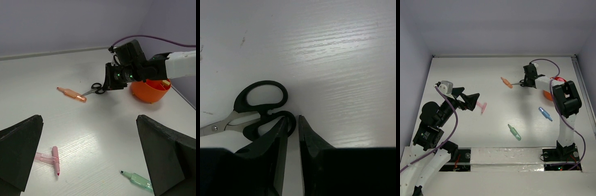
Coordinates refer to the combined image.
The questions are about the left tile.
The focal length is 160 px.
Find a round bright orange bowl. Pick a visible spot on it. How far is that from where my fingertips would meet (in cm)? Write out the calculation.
Where the fingertips would meet: at (89, 117), depth ≈ 14.9 cm
Round bright orange bowl: at (149, 92), depth ≈ 61.7 cm
Forward = object depth - fingertip depth = 61.7 - 14.9 = 46.8 cm
Right of the fingertips ≈ 21.5 cm
Down from the fingertips ≈ -4.8 cm
Distance = sqrt(forward^2 + right^2 + down^2) = sqrt(46.8^2 + 21.5^2 + (-4.8)^2) = 51.7 cm
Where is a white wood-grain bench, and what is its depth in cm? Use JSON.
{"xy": [25, 94], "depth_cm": 53.6}
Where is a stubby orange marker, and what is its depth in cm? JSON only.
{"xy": [73, 94], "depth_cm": 58.8}
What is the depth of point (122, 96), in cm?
66.2
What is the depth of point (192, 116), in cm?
70.6
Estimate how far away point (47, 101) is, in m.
0.54
